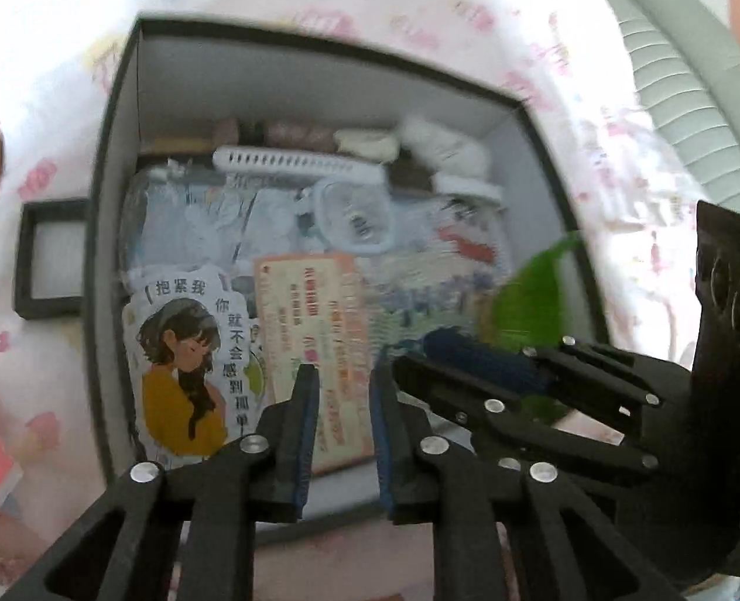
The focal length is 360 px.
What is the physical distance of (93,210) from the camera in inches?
3.68

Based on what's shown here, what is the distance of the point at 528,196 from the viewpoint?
0.277 meters

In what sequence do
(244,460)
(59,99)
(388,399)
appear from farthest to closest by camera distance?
1. (59,99)
2. (388,399)
3. (244,460)

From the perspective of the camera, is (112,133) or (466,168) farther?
(466,168)

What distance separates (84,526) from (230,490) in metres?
0.034

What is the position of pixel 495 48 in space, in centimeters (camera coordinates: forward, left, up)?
(46.7, -22.0, 41.3)

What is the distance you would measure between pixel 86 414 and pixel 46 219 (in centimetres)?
11.9

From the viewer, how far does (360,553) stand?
0.184 meters

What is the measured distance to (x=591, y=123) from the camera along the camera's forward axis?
463mm

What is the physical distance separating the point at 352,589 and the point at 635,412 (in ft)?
0.624

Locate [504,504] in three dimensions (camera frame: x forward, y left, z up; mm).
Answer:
(67, -31, -45)

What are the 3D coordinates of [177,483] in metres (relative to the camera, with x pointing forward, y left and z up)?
(0.065, 0.042, -0.042)

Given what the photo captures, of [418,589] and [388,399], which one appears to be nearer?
[388,399]

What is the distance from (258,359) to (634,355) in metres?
0.187

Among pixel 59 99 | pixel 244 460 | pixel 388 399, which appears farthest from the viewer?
pixel 59 99

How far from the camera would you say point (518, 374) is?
0.138 m

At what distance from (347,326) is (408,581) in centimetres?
18.5

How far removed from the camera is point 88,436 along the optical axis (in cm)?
13.5

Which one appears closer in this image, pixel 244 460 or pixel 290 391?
pixel 244 460

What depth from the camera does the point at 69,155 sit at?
0.161 meters

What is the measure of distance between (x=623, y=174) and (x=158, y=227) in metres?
0.600

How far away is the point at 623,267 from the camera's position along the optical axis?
38.8 cm

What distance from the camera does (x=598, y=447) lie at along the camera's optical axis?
0.090 metres
